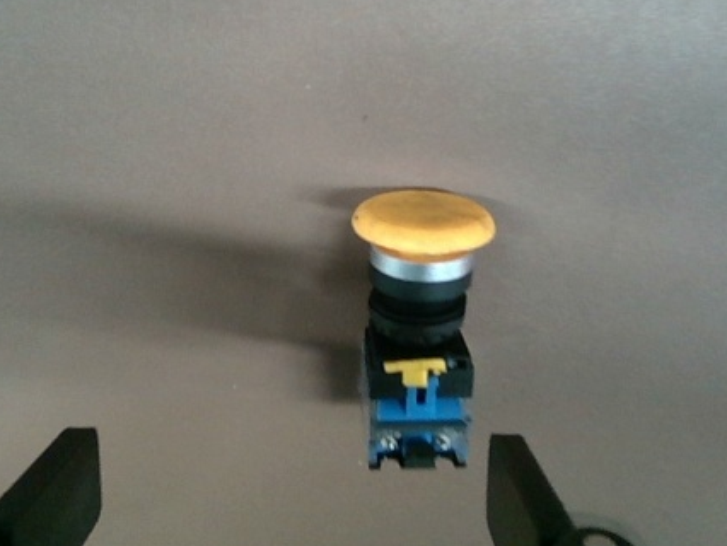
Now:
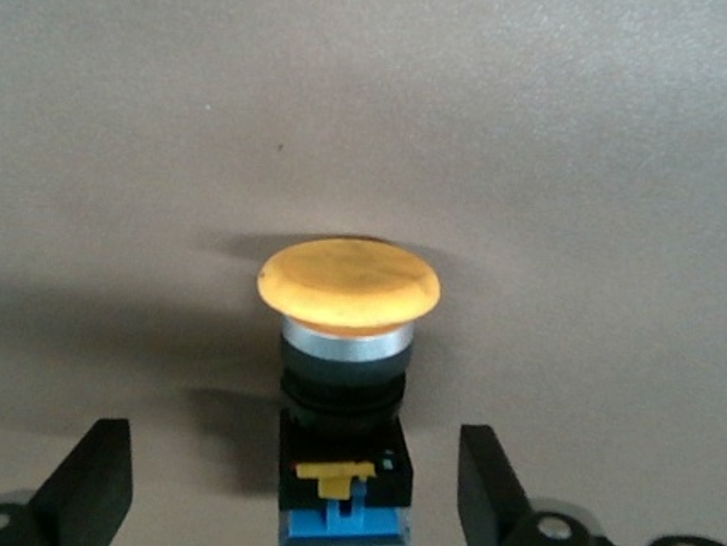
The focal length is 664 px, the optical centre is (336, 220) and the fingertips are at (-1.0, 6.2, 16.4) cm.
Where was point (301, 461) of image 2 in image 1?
[387, 359]
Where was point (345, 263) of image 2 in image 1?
[420, 208]
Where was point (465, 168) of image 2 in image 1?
[512, 132]
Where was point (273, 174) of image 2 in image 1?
[359, 139]
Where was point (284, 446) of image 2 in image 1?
[370, 352]
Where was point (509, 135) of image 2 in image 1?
[548, 104]
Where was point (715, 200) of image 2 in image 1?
[720, 155]
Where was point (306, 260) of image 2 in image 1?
[389, 205]
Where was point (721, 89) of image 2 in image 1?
[725, 63]
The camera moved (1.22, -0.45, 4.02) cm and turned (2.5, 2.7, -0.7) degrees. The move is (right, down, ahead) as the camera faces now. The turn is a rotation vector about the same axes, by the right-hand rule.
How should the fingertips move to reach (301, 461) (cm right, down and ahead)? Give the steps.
In image 1: (387, 359)
Lens distortion: small
With the camera's turn undone = (387, 359) rotated by (-2.5, -2.7, 0.7) degrees = (354, 390)
Parallax in y = 390 - 461 = -71 px
Pixels from centre = 390 - 220 = 170 px
Depth = (focal length · move down - pixels from centre · move ahead) / parallax = (664 · (-0.45) - 170 · 4.02) / (-71) = (-298.8 - 683.4) / (-71) = -982.2 / (-71) = 13.8 cm
Right of the camera = (x - centre x) · depth / focal length = (301 - 336) · 13.8 / 664 = -0.7 cm
Down from the camera = (y - centre y) · depth / focal length = (461 - 220) · 13.8 / 664 = 5.0 cm
Offset = (right, down, depth) - fingertips = (-0.7, 5.0, 13.8) - (-1.0, 6.2, 16.4) = (0.3, -1.2, -2.6) cm
Would closing now pinch that exact spot? maybe
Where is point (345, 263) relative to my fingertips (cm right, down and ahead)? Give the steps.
In image 1: (420, 208)
Lens distortion: small
With the camera's turn undone = (420, 208) rotated by (-2.5, -2.7, 0.7) degrees = (388, 238)
Parallax in x = 388 - 345 = 43 px
Pixels from centre = 388 - 336 = 52 px
Depth = (focal length · move right - pixels from centre · move ahead) / parallax = (664 · 1.22 - 52 · 4.02) / 43 = (810.08 - 209.04) / 43 = 601.04 / 43 = 14.0 cm
Right of the camera = (x - centre x) · depth / focal length = (345 - 336) · 14.0 / 664 = 0.2 cm
Down from the camera = (y - centre y) · depth / focal length = (263 - 220) · 14.0 / 664 = 0.9 cm
Offset = (right, down, depth) - fingertips = (0.2, 0.9, 14.0) - (-1.0, 6.2, 16.4) = (1.2, -5.3, -2.4) cm
Would closing now pinch that exact spot? no
